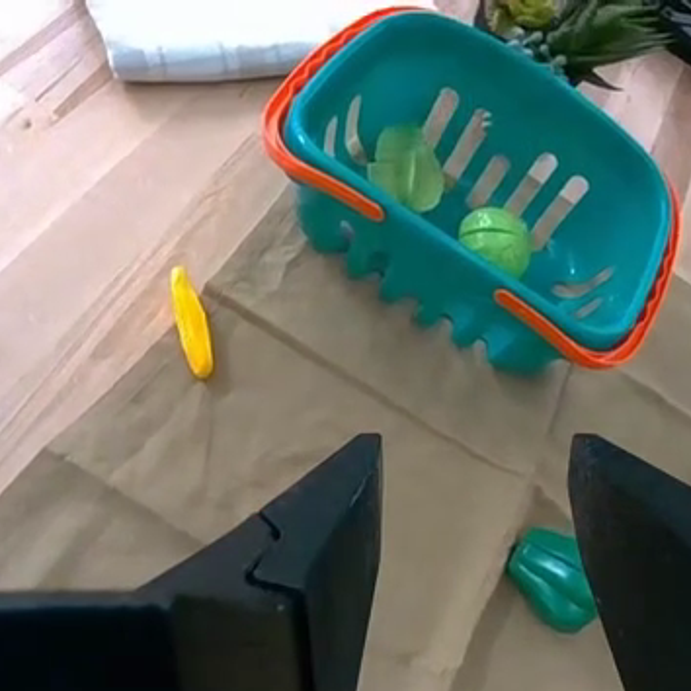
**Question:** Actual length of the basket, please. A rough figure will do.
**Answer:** Around 0.24 m

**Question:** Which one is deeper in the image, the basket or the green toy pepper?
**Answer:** The basket

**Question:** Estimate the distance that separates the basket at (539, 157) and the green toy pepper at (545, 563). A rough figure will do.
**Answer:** Around 0.26 m

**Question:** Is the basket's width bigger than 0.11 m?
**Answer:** Yes

